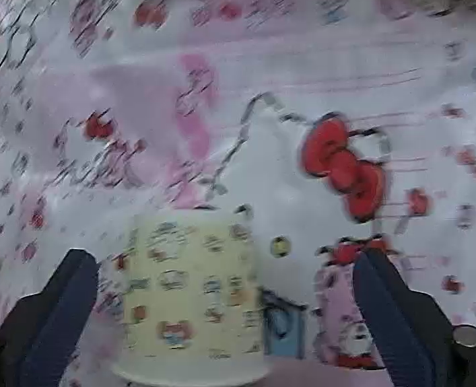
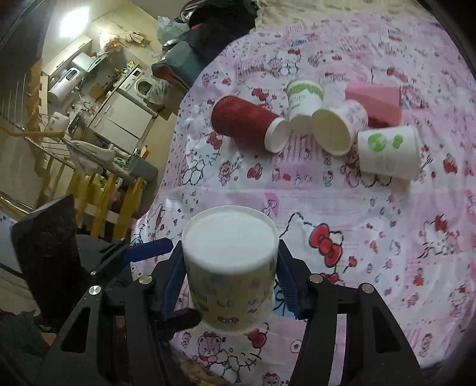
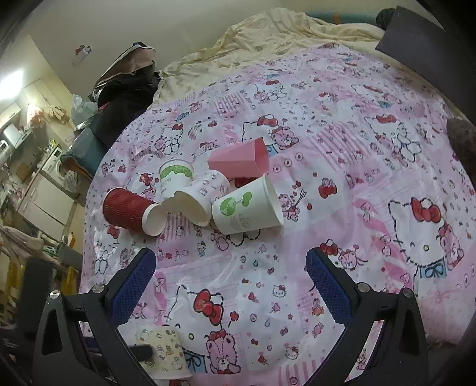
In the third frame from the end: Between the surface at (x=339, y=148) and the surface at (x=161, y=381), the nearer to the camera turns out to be the surface at (x=161, y=381).
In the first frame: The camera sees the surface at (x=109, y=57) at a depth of 26.7 cm.
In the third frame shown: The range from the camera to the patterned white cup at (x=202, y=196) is 25.0 cm.
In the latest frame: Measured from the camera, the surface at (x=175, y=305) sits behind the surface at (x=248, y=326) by 5.4 cm.
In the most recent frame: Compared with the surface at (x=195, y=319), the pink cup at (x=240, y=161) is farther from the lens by 7.9 cm.
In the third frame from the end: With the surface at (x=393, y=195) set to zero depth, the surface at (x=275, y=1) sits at 4.4 cm.
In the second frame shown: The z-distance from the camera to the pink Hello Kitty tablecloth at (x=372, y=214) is 17.5 cm.
